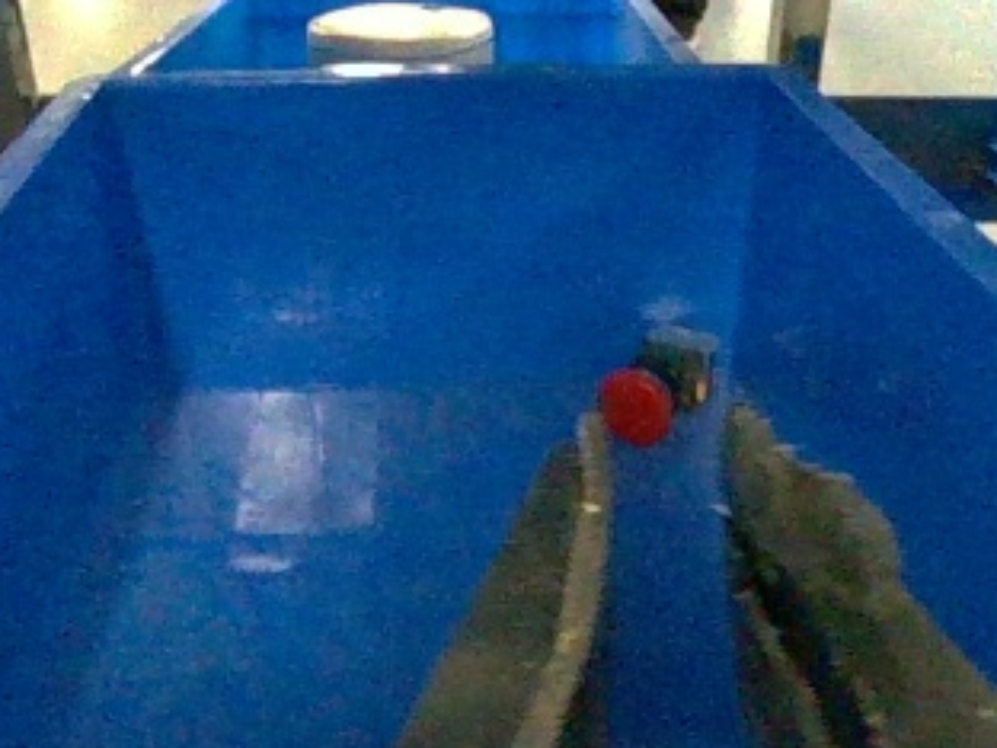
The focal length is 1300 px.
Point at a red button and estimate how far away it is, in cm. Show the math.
Location: (640, 404)
Endpoints: (607, 377), (665, 435)
Apparent size = √((665 - 607)² + (435 - 377)²) = 82 px
Actual size ≈ 4.0 cm
Depth = focal length × actual size / apparent size = 1300 × 4.0 / 82 = 63.4 cm
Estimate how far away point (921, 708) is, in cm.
6.9
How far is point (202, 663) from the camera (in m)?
0.489
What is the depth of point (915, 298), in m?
0.447
